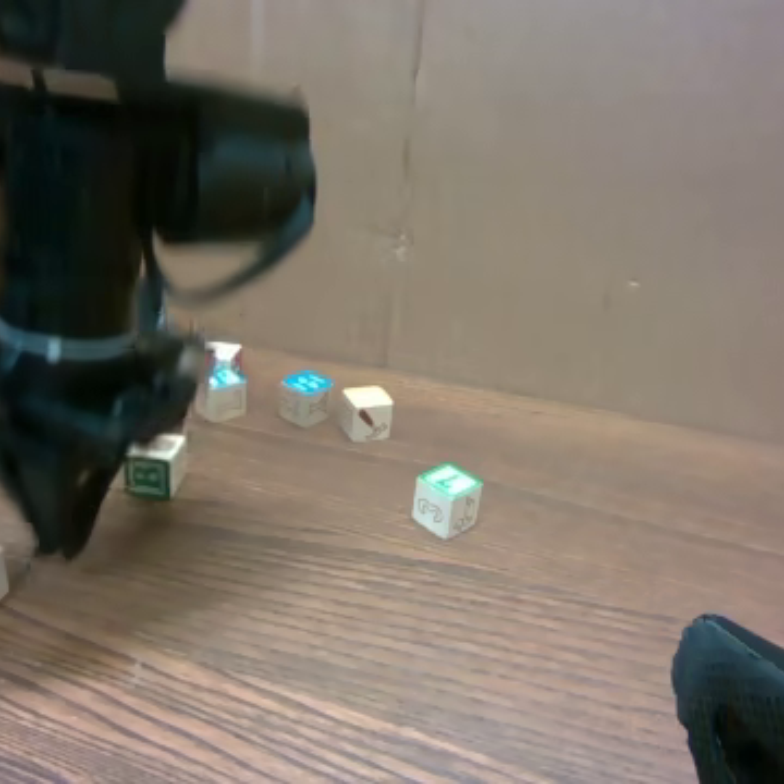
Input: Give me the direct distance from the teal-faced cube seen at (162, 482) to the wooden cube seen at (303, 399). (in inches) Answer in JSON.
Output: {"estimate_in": 5.3}
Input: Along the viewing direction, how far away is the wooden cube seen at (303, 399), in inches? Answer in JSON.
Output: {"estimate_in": 21.0}
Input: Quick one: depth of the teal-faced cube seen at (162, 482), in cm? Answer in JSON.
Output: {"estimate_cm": 43.8}
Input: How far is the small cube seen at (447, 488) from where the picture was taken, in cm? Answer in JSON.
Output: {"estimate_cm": 41.9}
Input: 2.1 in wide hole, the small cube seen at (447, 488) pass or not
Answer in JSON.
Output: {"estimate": true}
